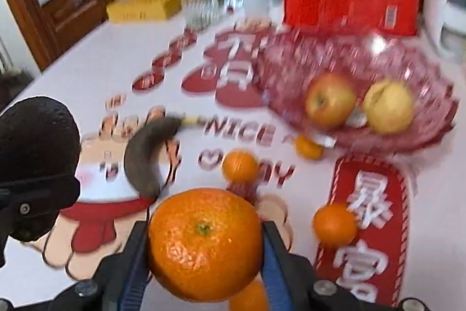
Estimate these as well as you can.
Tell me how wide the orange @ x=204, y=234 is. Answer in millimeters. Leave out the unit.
40

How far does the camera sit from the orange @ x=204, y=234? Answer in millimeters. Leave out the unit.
100

